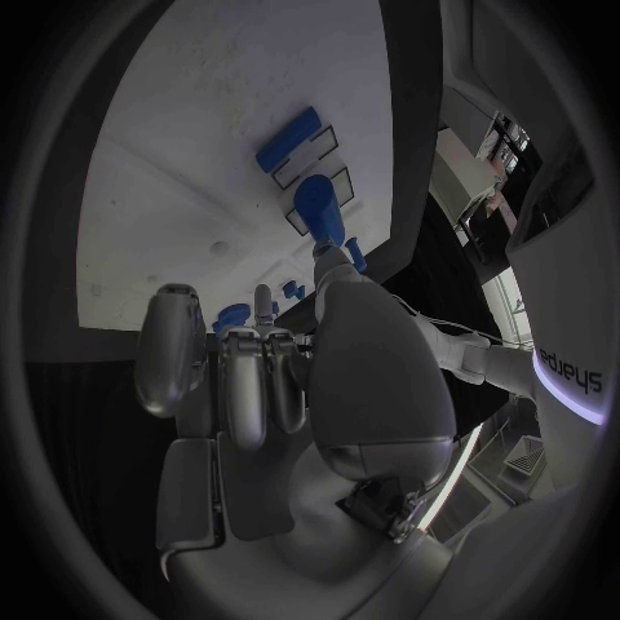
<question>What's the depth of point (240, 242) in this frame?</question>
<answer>16.2 centimetres</answer>
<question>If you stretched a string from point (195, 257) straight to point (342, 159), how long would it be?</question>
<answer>15.6 centimetres</answer>
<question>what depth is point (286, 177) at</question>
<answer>12.2 centimetres</answer>
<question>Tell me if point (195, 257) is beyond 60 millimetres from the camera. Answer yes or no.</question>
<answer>yes</answer>
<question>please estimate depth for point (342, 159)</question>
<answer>13.8 centimetres</answer>
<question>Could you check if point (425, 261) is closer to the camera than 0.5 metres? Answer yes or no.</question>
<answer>no</answer>
